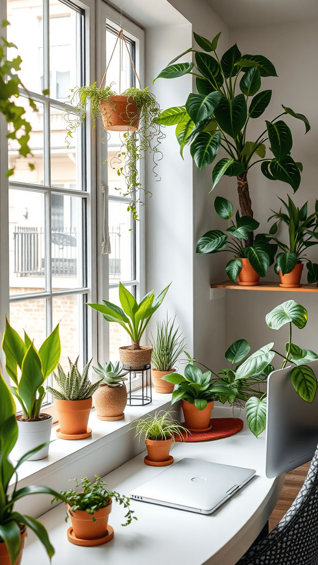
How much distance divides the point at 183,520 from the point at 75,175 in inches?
55.4

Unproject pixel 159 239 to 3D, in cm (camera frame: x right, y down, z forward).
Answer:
(0, -23, 277)

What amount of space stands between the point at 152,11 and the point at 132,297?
1.35 meters

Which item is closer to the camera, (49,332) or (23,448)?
(23,448)

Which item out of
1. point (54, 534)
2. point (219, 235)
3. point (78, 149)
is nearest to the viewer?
point (54, 534)

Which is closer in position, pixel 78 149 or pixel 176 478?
pixel 176 478

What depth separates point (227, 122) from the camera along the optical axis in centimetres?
239

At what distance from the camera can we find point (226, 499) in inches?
65.8

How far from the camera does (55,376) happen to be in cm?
189

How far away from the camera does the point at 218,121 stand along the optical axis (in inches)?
94.2

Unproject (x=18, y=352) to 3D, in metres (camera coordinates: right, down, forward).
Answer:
(-0.43, 0.21, 1.62)

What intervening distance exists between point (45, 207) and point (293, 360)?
1.25 metres

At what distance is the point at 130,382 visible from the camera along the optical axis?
2.34 m

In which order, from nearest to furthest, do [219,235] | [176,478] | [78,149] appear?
[176,478]
[78,149]
[219,235]

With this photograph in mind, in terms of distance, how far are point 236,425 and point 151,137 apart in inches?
58.5

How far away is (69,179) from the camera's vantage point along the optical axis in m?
2.19

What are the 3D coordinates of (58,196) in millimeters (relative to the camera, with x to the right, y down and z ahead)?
(-400, -341, 2098)

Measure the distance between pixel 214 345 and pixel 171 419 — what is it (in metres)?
1.00

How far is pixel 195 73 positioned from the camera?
2.69m

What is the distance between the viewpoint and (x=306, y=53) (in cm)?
310

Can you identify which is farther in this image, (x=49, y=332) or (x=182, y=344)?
(x=182, y=344)

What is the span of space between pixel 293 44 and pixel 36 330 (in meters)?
2.32

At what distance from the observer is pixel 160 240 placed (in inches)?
109
